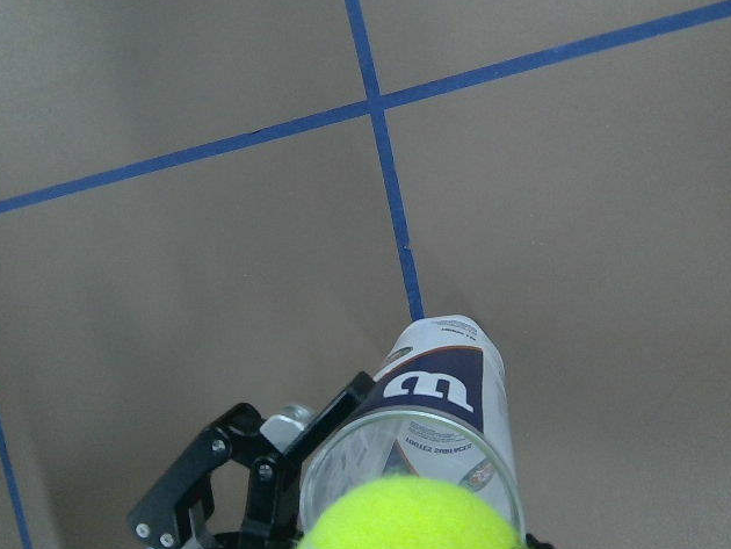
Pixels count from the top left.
closer one (the spot at (682, 189), the spot at (289, 158)) ... The spot at (682, 189)
spatial distance the spot at (682, 189) to the spot at (289, 158) ... 267 millimetres
the spot at (540, 28) depth ... 350 millimetres
